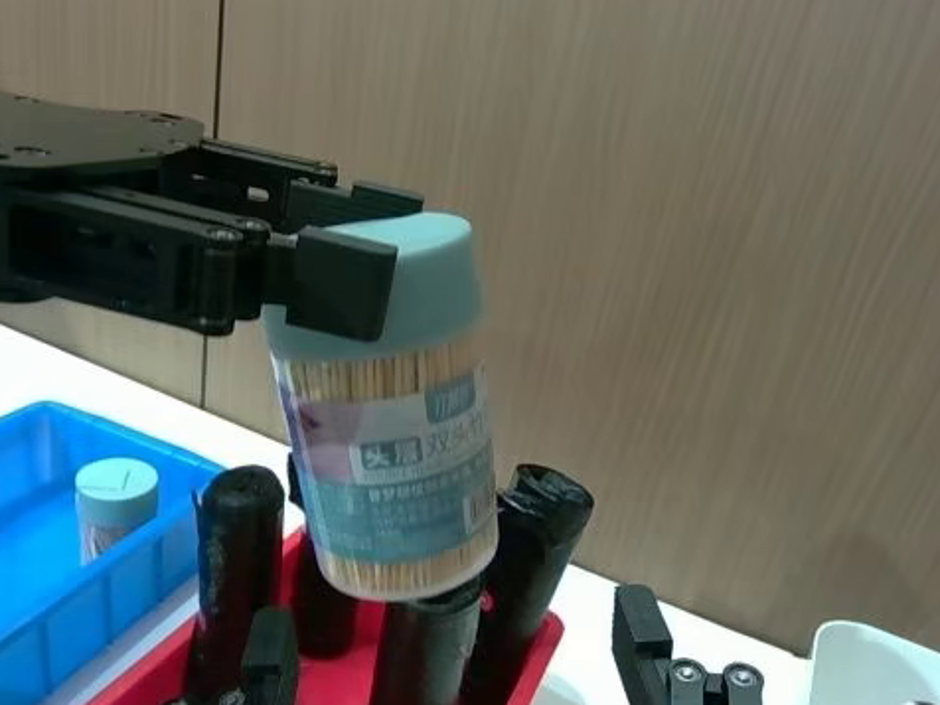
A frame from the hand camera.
Operator: Work out how far the pale blue-grey lid at pixel [117, 488] is from the camera's viewpoint. A rough figure will do. Answer in a sentence.
Robot: The distance between the camera and the pale blue-grey lid at pixel [117, 488] comes out to 19 in.
Operator: I'm curious how wide the pale blue-grey lid at pixel [117, 488] is. A rough figure will do. Answer in a sentence.
Robot: Side to side, the width of the pale blue-grey lid at pixel [117, 488] is about 2 in.
